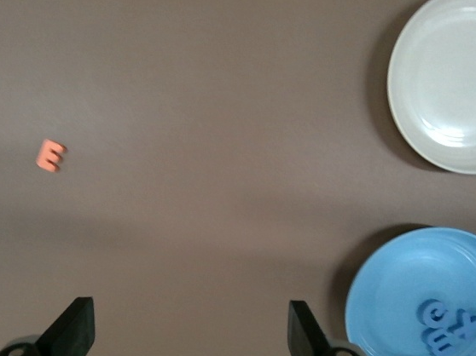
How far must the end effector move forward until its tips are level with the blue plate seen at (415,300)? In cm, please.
21.5 cm

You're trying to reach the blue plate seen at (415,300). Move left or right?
right

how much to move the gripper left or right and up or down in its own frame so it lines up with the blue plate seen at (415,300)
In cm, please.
24.9 cm right / 8.5 cm down

